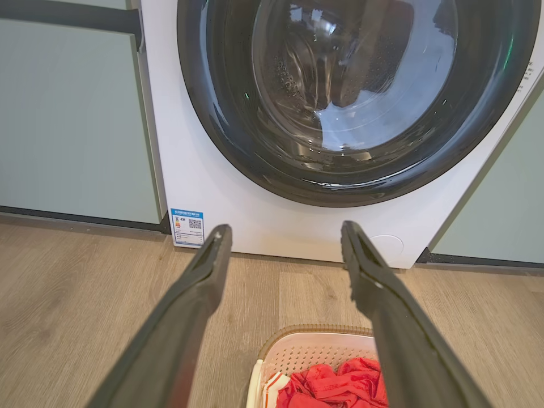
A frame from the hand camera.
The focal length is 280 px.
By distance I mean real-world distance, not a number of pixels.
Measured point to point, pixel (268, 241) and pixel (250, 192) are 5.9 inches apart.
The estimated depth of pixel (268, 241) from the camera is 25.7 inches.
Pixel (65, 391) is at a depth of 18.3 inches.
With pixel (331, 71) set to zero depth, pixel (250, 192) sits at 5.1 inches.
The range from the camera to pixel (45, 189) is 23.8 inches.
In camera coordinates, pixel (5, 245) has a depth of 26.9 inches.
Pixel (423, 150) is at a depth of 17.7 inches.
